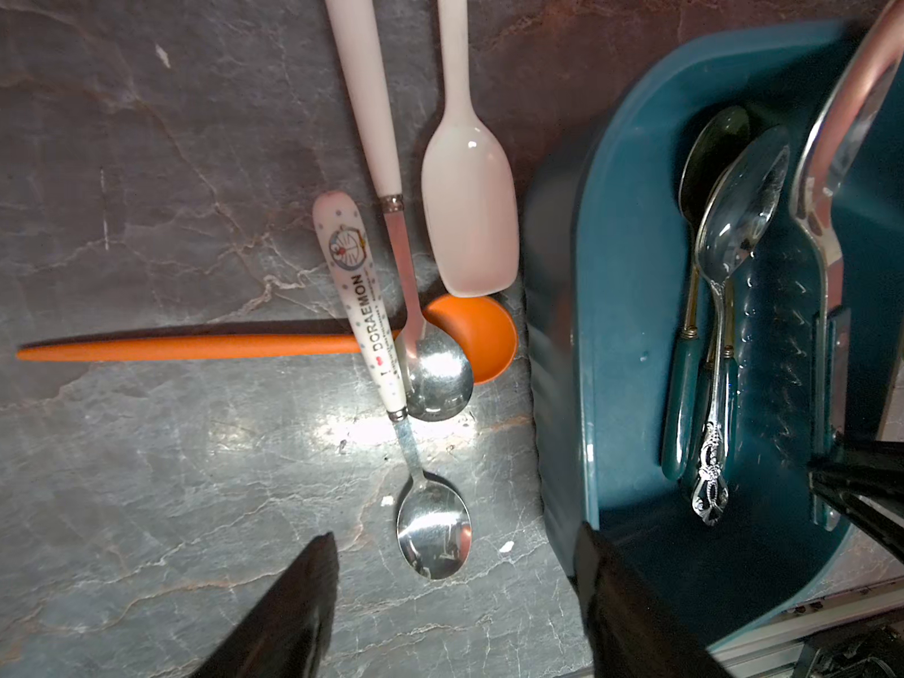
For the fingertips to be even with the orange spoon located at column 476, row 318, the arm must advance 8.4 cm.
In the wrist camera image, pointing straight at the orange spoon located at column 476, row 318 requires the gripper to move up.
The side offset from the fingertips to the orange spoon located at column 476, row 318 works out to 0.7 cm right.
